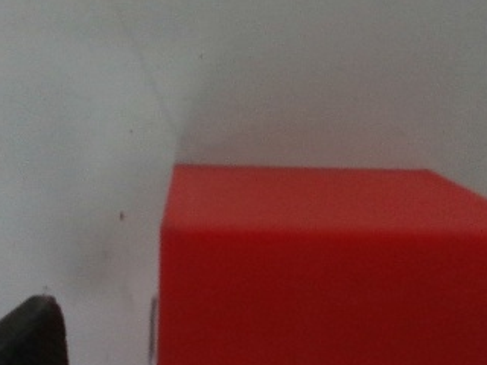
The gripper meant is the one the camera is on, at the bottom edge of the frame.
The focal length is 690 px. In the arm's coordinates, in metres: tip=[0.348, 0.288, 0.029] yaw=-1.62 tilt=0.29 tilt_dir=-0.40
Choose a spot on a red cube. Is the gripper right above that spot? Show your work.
Red cube: pixel (352, 314)
Going straight down, the gripper lands at: (268, 363)
Offset right in the image ≈ 0.008 m
Offset up in the image ≈ 0.015 m
Image right, in the arm's axes = (cos(yaw), sin(yaw)) = (cos(-1.62), sin(-1.62)) = (-0.049, -0.999)
Image up, in the arm's axes = (-sin(yaw), cos(yaw)) = (0.999, -0.049)
Move = offset right × image right + offset up × image up = 0.008 × (-0.049, -0.999) + 0.015 × (0.999, -0.049) = (0.015, -0.009) m
New position = tip + move = (0.348, 0.288) + (0.015, -0.009) = (0.363, 0.279) m
Length of the move = √(0.015² + (-0.009)²) = 0.017 m
Lined up (within 0.02 m)? 0.017 < 0.02, so yes
